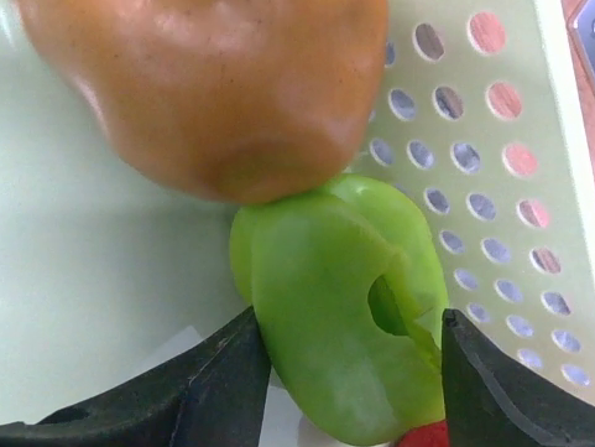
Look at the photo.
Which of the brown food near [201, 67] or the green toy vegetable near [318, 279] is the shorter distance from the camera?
the brown food
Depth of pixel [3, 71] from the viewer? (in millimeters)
~124 millimeters
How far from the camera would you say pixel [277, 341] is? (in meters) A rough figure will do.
~0.13 meters
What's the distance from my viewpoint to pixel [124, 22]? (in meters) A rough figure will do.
~0.09 meters
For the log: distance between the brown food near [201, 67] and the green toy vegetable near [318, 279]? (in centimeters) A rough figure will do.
~5 centimeters
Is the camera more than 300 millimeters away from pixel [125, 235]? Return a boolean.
false
